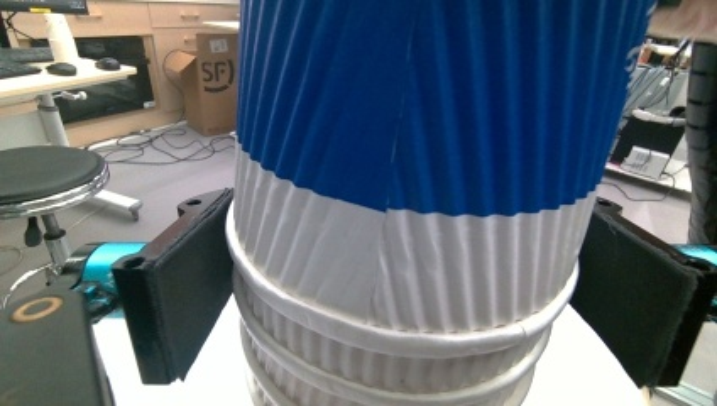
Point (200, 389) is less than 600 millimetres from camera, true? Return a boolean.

True

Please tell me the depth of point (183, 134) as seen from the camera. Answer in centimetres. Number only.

257.2

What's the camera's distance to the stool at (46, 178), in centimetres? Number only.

87.3

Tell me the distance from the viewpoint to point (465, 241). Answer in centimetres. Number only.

4.6

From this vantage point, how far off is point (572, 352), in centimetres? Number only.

40.1

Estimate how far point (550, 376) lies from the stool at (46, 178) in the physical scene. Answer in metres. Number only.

1.095

